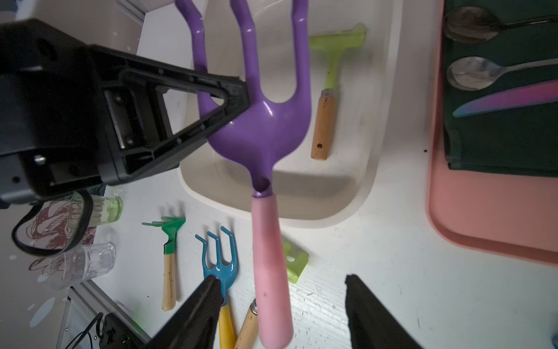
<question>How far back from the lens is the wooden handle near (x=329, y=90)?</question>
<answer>~26.5 cm</answer>
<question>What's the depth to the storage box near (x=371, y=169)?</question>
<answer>~17.7 cm</answer>
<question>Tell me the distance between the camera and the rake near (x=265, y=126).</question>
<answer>~12.5 cm</answer>
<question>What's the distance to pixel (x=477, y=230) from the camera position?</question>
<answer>~19.8 cm</answer>
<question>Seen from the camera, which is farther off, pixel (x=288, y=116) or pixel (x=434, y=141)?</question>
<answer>pixel (x=434, y=141)</answer>
